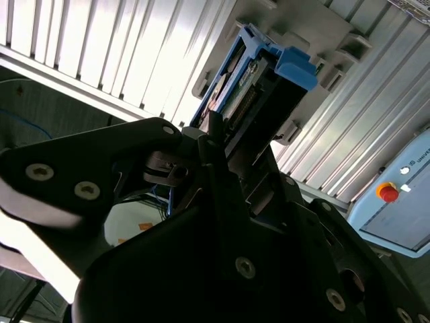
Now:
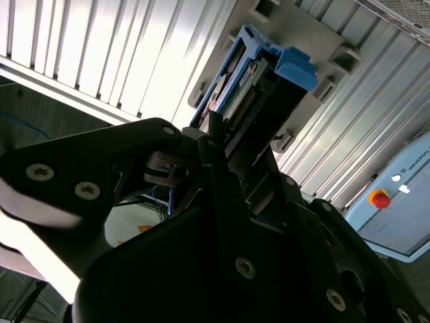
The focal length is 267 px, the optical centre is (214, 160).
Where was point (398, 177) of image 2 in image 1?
[407, 169]
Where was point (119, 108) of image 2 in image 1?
[121, 98]
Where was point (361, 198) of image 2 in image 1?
[368, 192]
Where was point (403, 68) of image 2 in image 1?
[413, 57]
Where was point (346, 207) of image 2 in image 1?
[352, 201]
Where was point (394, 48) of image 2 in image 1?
[405, 36]
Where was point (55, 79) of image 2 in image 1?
[56, 68]
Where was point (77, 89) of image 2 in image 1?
[78, 79]
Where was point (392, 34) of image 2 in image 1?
[402, 21]
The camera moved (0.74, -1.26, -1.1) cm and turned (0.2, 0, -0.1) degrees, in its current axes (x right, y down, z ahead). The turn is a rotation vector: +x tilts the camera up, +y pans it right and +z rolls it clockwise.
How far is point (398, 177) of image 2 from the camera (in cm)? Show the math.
In image 1: (407, 169)
Lens distortion: small
Corrected for the turn = (407, 169) rotated by (-0.2, 0, 0.1) degrees = (407, 170)
Disparity in x = 407 − 398 = 9 px, too small to triangulate
Depth by eye ≈ 48.7 cm
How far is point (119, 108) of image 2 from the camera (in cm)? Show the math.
In image 1: (121, 98)
Lens distortion: small
Corrected for the turn = (121, 98) rotated by (-0.2, 0, 0.1) degrees = (121, 99)
Disparity in y = 99 − 108 = -9 px, too small to triangulate
Depth by eye ≈ 49.4 cm
